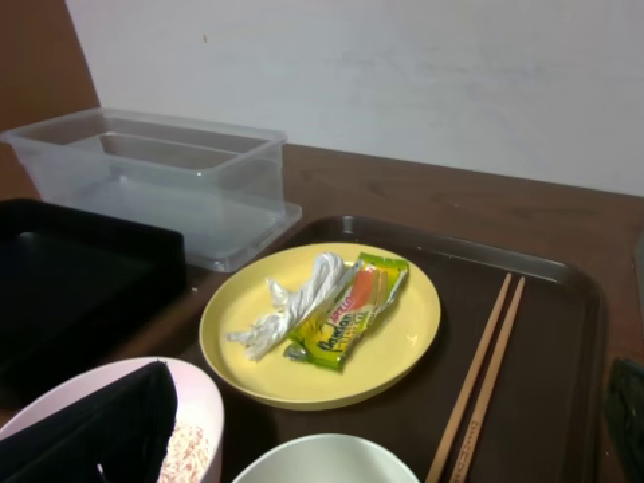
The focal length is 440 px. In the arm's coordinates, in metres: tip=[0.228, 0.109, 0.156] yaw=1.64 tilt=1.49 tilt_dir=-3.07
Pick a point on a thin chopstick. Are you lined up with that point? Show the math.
Thin chopstick: at (446, 443)
Spot straight below the gripper: below the image
Error right in the image ≈ 0.031 m
Error up in the image ≈ 0.100 m
Image right, in the arm's axes = (cos(yaw), sin(yaw)) = (cos(1.64), sin(1.64)) = (-0.069, 0.998)
Image up, in the arm's axes = (-sin(yaw), cos(yaw)) = (-0.998, -0.069)
Move = error right · image right + error up · image up = 0.031 · (-0.069, 0.998) + 0.100 · (-0.998, -0.069) = (-0.102, 0.024) m
New position = tip + move = (0.228, 0.109) + (-0.102, 0.024) = (0.126, 0.133) m
Distance to move = √((-0.102)² + 0.024²) = 0.105 m
Lined up (within 0.02 m)? 0.105 ≥ 0.02, so no
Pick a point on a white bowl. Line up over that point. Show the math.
White bowl: at (199, 407)
Spot straight below the gripper: below the image
Error right in the image ≈ -0.114 m
Error up in the image ≈ 0.107 m
Image right, in the arm's axes = (cos(yaw), sin(yaw)) = (cos(1.64), sin(1.64)) = (-0.069, 0.998)
Image up, in the arm's axes = (-sin(yaw), cos(yaw)) = (-0.998, -0.069)
Move = error right · image right + error up · image up = -0.114 · (-0.069, 0.998) + 0.107 · (-0.998, -0.069) = (-0.099, -0.121) m
New position = tip + move = (0.228, 0.109) + (-0.099, -0.121) = (0.129, -0.012) m
Distance to move = √((-0.099)² + (-0.121)²) = 0.156 m
Lined up already (within 0.02 m)? 0.156 ≥ 0.02, so no
